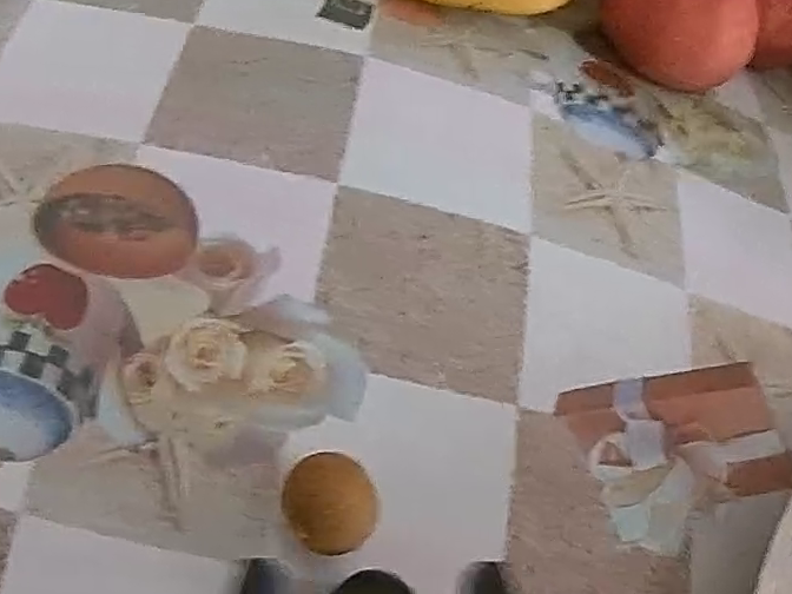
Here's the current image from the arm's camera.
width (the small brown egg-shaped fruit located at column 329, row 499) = 2 centimeters.
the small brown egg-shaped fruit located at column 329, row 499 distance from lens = 17 centimeters.
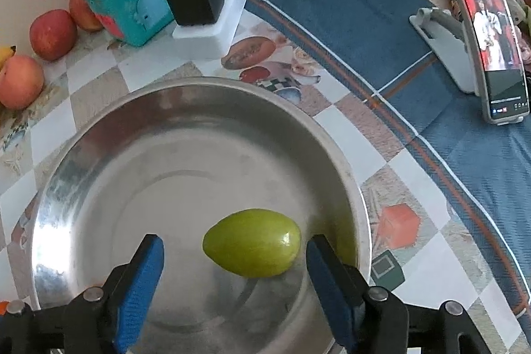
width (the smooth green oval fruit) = 5 centimeters.
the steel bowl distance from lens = 15 centimeters.
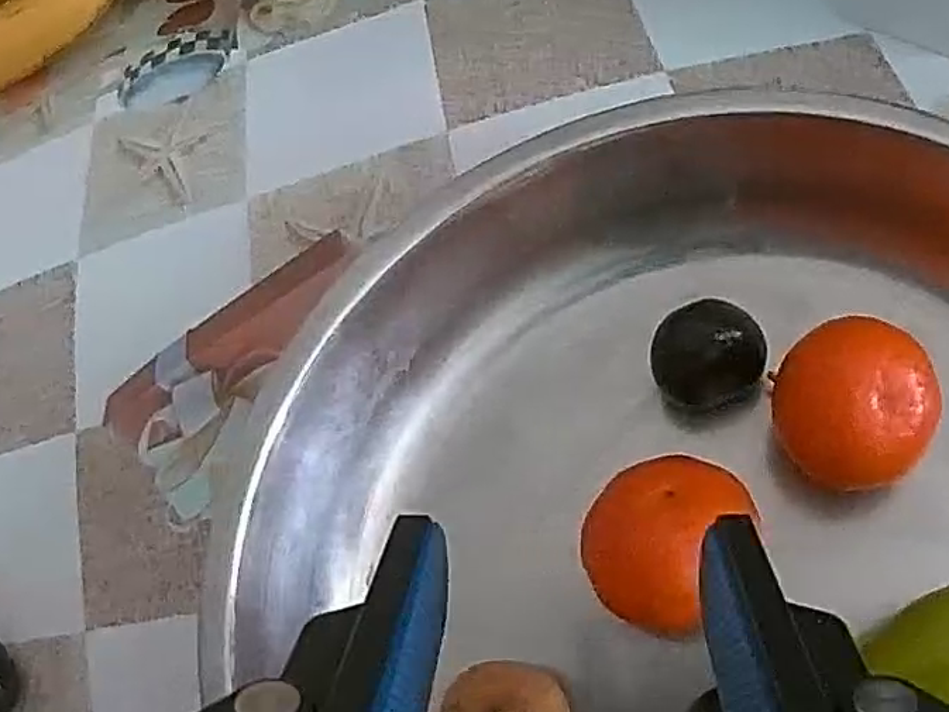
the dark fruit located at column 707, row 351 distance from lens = 19 centimeters.
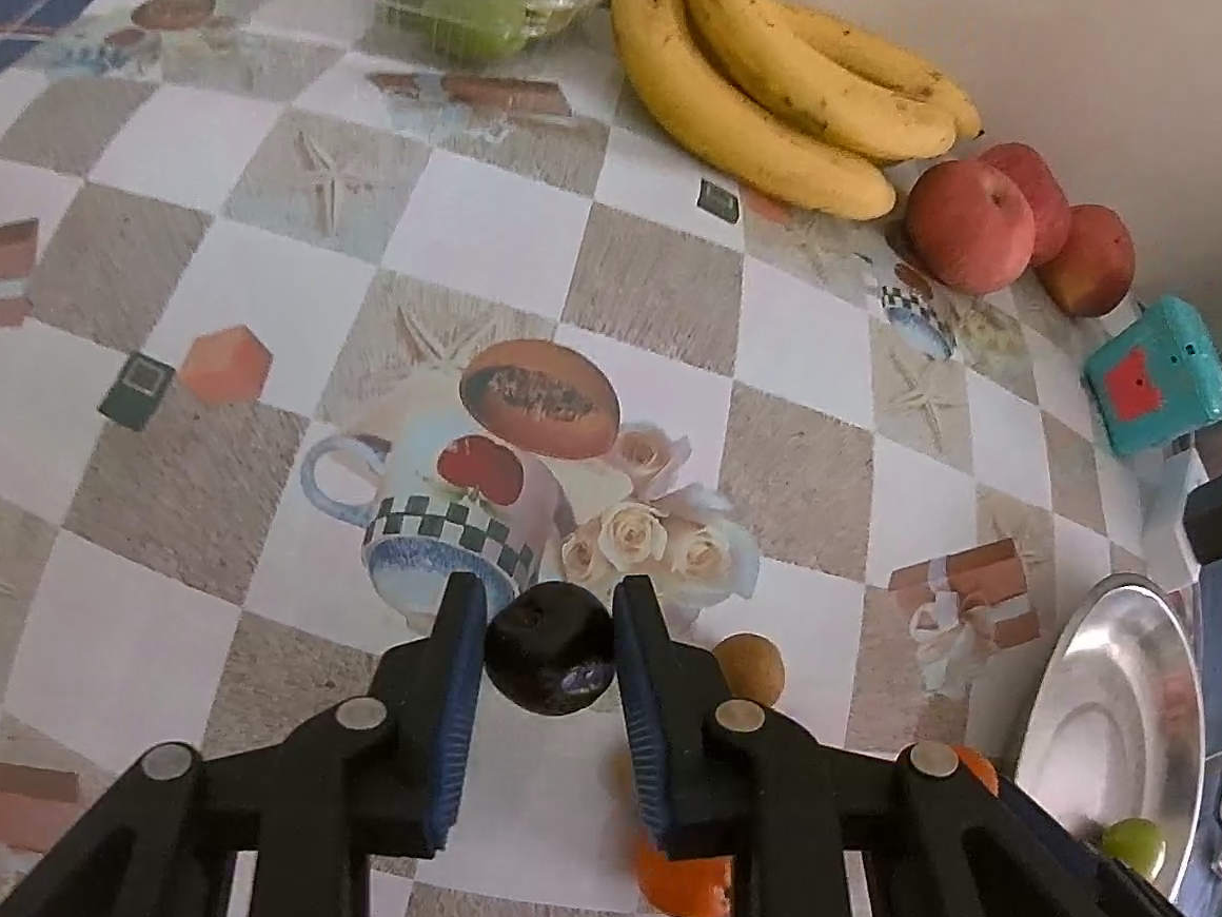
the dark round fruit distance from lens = 12 centimeters.
